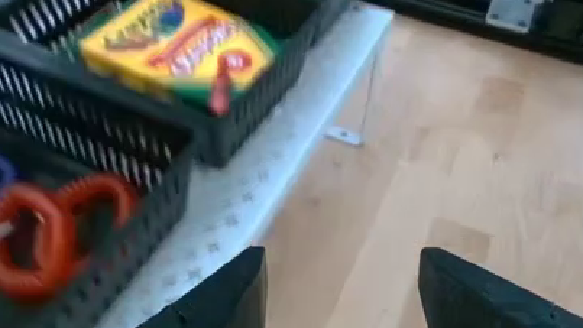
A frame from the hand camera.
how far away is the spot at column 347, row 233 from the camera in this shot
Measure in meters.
about 0.38 meters
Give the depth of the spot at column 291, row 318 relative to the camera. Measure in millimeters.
about 335 millimeters
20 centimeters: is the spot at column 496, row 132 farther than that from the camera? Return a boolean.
true
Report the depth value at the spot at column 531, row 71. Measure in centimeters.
about 52 centimeters
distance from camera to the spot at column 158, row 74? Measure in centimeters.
about 24 centimeters
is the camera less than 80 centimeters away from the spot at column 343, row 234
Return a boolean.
true
